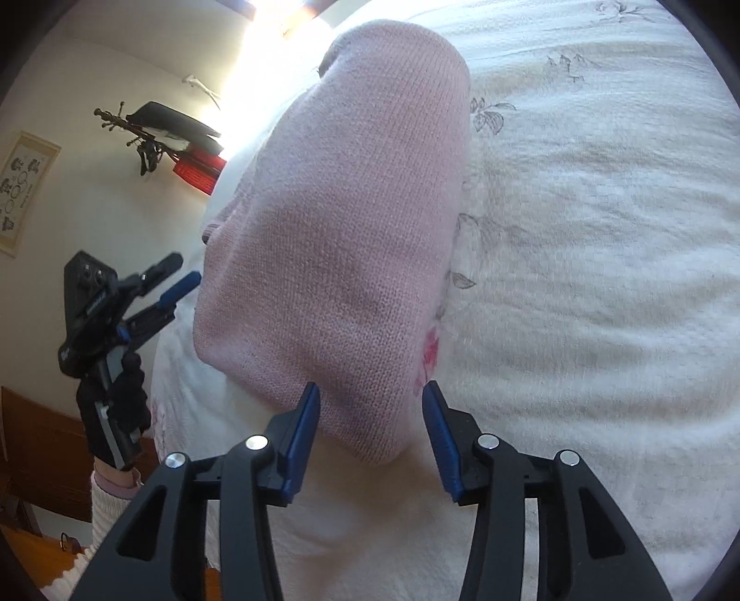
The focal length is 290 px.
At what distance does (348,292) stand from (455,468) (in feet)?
0.260

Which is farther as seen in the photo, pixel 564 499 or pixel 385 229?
pixel 385 229

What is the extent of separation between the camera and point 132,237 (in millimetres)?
1431

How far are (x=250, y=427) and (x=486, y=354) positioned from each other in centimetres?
18.6

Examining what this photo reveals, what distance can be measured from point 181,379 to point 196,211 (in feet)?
6.352

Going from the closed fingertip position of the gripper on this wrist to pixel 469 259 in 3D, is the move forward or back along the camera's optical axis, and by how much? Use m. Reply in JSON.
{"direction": "forward", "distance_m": 0.024}

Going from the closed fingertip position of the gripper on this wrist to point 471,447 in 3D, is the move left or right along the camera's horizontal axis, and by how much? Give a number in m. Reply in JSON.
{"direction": "right", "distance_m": 0.029}

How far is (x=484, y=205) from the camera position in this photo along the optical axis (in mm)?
155

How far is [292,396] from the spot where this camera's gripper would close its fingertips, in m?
0.040

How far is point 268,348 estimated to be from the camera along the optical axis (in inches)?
5.48

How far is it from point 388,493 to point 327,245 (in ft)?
0.462

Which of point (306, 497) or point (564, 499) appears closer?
point (564, 499)

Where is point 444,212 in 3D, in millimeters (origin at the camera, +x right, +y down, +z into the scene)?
(34, -47, 121)

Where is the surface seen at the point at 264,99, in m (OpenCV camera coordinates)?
(-0.857, -1.721, 1.673)

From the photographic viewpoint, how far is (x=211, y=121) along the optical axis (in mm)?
1619

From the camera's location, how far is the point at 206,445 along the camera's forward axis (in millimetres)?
260

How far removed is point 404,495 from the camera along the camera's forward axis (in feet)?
0.452

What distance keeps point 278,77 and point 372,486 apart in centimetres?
246.5

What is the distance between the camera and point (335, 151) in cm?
11.4

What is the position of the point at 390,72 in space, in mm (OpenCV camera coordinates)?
(9, -120, 103)

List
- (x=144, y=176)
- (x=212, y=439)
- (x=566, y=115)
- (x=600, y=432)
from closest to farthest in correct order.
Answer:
(x=600, y=432), (x=566, y=115), (x=212, y=439), (x=144, y=176)

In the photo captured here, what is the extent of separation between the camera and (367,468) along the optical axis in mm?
155

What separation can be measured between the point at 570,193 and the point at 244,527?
7.73 inches

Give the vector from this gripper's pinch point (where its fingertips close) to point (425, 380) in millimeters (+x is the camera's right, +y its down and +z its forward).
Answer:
(28, -1, 20)

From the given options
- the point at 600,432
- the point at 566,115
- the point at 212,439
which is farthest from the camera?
the point at 212,439

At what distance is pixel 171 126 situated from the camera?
115.3cm

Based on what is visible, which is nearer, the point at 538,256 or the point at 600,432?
the point at 600,432
